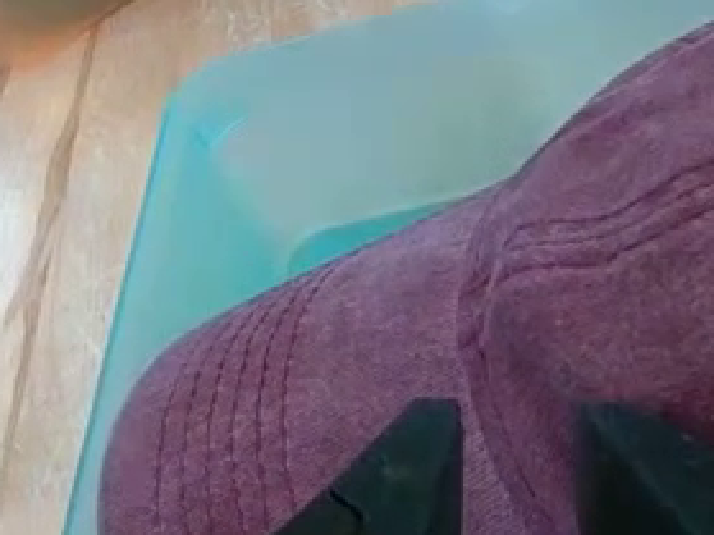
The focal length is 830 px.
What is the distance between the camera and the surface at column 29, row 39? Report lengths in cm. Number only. 42.1
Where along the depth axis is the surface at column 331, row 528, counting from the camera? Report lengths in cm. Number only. 6.7
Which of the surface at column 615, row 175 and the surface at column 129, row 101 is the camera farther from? surface at column 129, row 101
